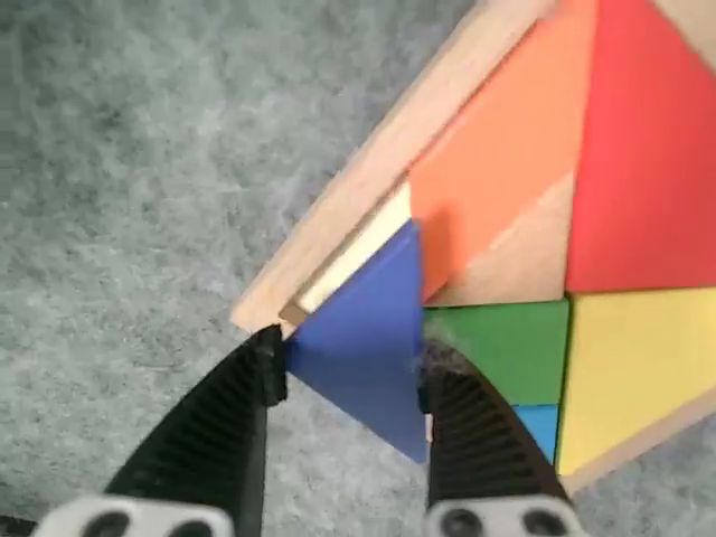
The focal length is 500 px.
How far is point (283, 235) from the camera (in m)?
0.131
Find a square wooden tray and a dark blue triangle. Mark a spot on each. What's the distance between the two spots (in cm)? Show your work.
Square wooden tray: at (380, 151), depth ≈ 10.9 cm
Dark blue triangle: at (364, 337), depth ≈ 11.9 cm
Difference across the image ≈ 4.2 cm
Depth difference = 11.9 − 10.9 = 1.0 cm
Total distance = √(difference across the image² + depth difference²) = √(4.2² + 1.0²) = 4.3 cm
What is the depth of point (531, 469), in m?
0.086
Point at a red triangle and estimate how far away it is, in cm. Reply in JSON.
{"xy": [643, 168], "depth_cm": 10.5}
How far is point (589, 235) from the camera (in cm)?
11.4
